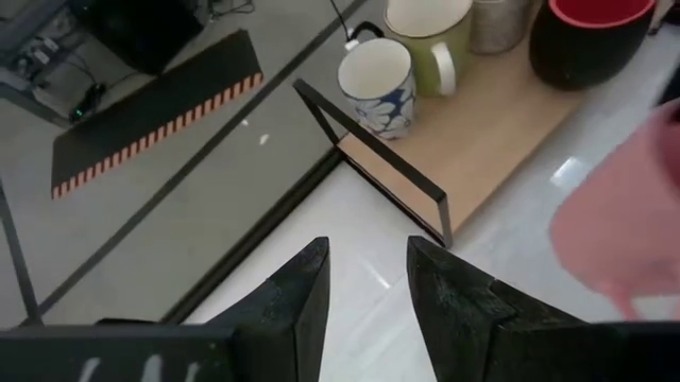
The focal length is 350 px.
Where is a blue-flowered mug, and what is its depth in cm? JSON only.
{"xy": [376, 81], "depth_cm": 36.7}
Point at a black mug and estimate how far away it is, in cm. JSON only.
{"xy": [589, 32], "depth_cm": 32.2}
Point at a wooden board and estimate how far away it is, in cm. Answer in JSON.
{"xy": [480, 131], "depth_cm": 42.0}
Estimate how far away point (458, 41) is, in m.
0.37
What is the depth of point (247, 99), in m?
1.84
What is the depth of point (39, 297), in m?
1.77
